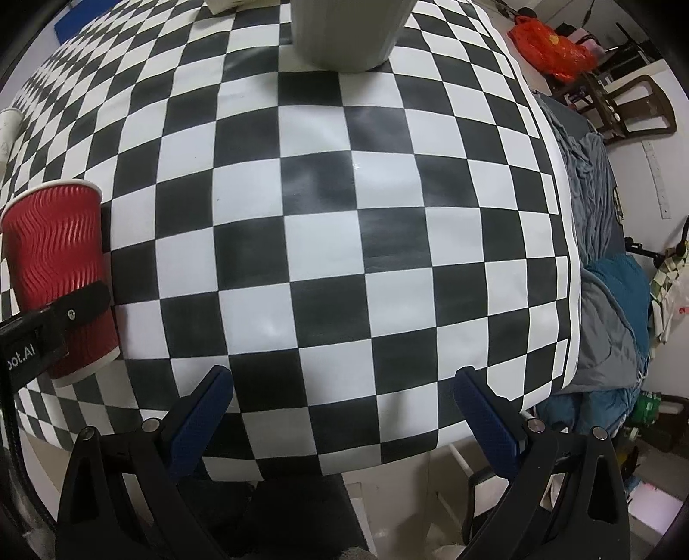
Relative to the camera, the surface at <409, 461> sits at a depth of 95 cm.
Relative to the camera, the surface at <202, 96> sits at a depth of 14 cm.
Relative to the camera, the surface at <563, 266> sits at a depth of 18 cm.
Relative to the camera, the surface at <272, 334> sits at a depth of 15 cm.
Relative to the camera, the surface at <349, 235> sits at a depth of 16 cm.
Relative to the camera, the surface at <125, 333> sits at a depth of 14 cm.
